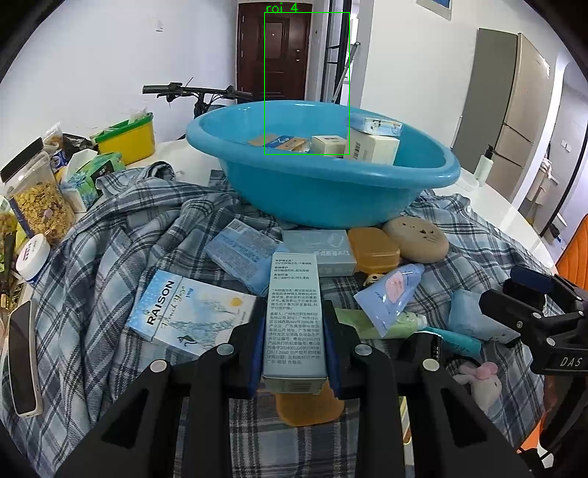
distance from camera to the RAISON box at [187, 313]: 14.2 cm
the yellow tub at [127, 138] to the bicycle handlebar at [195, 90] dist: 49.5 cm
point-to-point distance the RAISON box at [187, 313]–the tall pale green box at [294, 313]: 8.4 cm
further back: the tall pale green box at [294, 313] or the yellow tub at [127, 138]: The yellow tub
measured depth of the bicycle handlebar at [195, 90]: 64.8 cm
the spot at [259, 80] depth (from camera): 313.3 cm
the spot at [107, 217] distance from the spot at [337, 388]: 26.5 cm
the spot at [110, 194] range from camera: 23.7 cm
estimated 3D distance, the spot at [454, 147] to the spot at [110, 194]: 222.2 cm
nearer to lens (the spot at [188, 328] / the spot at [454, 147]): The spot at [188, 328]
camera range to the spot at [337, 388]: 6.5 cm
